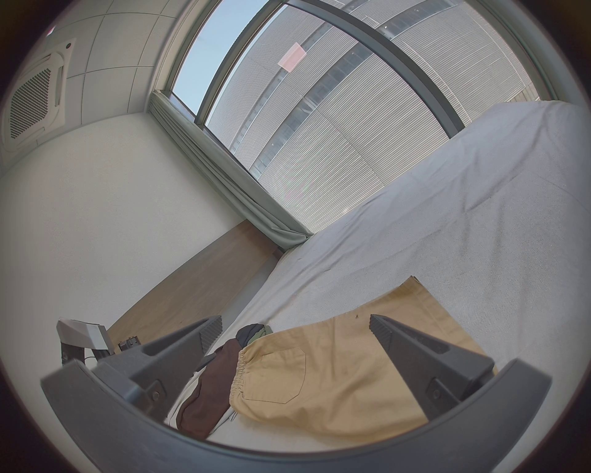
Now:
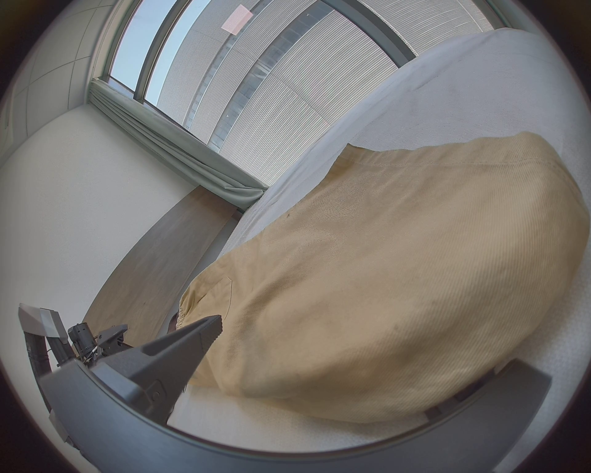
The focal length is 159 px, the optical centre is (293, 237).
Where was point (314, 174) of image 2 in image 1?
[373, 267]
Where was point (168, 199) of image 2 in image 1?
[216, 227]
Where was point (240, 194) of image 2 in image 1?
[284, 236]
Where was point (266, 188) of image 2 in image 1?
[309, 235]
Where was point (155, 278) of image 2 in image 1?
[195, 301]
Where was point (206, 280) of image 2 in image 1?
[274, 342]
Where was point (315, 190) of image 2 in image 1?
[379, 299]
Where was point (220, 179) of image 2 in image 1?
[268, 218]
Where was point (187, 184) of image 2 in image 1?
[236, 216]
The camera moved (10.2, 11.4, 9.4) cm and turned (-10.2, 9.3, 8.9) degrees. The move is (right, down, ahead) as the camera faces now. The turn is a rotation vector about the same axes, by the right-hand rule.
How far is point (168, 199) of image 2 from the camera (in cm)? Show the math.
Match in image 1: (216, 227)
Lens distortion: too large to triangulate
Estimated depth ≈ 97.4 cm
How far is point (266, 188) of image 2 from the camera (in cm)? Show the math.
Match in image 1: (309, 235)
Lens distortion: small
Without the rotation = (309, 235) rotated by (10.2, -9.3, -8.9) degrees = (280, 206)
Parallax in y = 206 − 188 = 18 px
Pixels from centre = 206 − 237 = -31 px
Depth = (focal length × move down − pixels from centre × move ahead) ÷ parallax = (159 × 11.4 − (-31) × 9.4) ÷ 18 = (1812.6 − (-291.4)) ÷ 18 = 2104 ÷ 18 = 116.9 cm
